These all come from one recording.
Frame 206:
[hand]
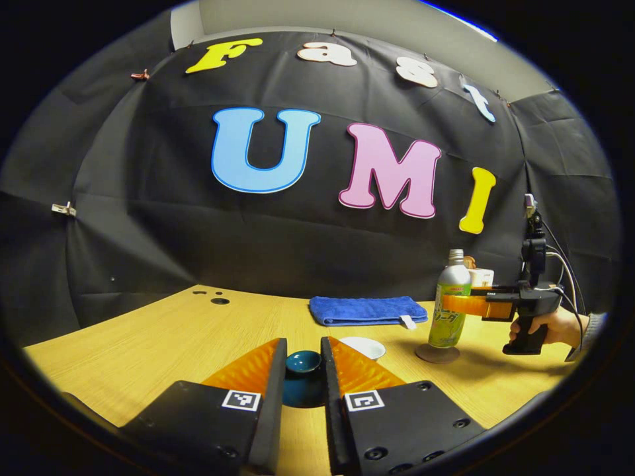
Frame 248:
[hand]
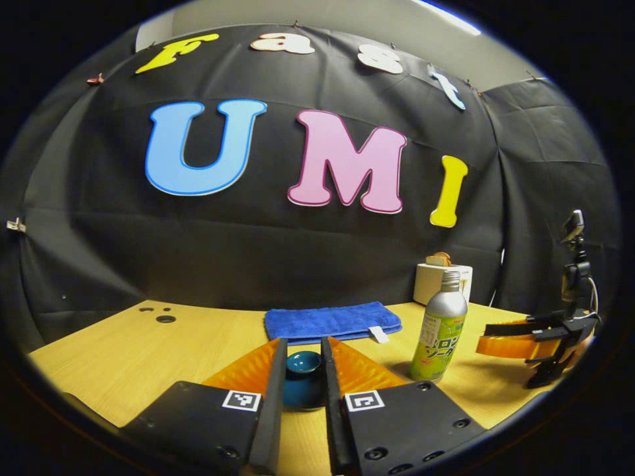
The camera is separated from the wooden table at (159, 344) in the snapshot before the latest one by 0.21 meters.
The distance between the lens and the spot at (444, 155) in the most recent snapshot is 0.65 meters.
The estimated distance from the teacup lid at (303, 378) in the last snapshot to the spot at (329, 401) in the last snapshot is 0.04 meters.
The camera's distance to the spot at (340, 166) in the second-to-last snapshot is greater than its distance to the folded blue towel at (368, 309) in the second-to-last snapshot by 0.08 meters.
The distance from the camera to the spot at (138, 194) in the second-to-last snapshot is 0.49 meters.
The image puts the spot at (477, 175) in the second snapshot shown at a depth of 0.71 meters.
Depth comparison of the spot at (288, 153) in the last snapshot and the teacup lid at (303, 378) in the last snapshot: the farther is the spot at (288, 153) in the last snapshot.
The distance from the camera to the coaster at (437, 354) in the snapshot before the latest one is 0.28 meters.
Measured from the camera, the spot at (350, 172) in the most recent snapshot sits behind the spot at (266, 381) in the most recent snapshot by 0.48 meters.
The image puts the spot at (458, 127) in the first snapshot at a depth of 0.66 meters.
